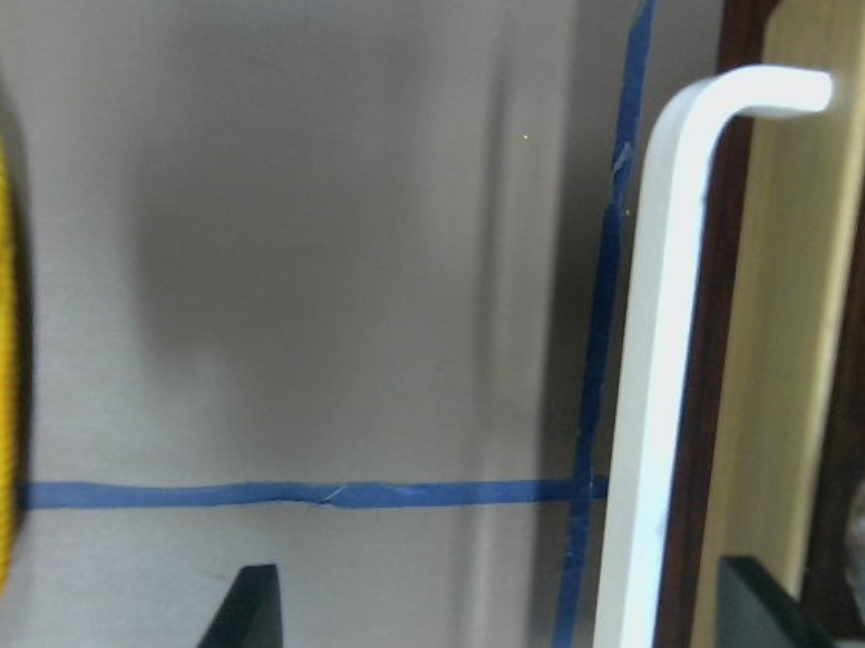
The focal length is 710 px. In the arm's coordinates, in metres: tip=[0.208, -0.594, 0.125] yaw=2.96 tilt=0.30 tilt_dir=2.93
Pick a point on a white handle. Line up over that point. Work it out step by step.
White handle: pixel (696, 116)
Going straight down, the gripper lands at: (373, 430)
Offset right in the image: about 0.032 m
Offset up in the image: about 0.096 m
Image right, in the arm's axes = (cos(yaw), sin(yaw)) = (cos(2.96), sin(2.96)) = (-0.984, 0.181)
Image up, in the arm's axes = (-sin(yaw), cos(yaw)) = (-0.181, -0.984)
Move = offset right * image right + offset up * image up = 0.032 * (-0.984, 0.181) + 0.096 * (-0.181, -0.984) = (-0.049, -0.089) m
Goal = tip + move = (0.208, -0.594) + (-0.049, -0.089) = (0.159, -0.683) m
Length of the move = sqrt((-0.049)^2 + (-0.089)^2) = 0.102 m
Already lined up (within 0.02 m)? 0.102 >= 0.02, so no
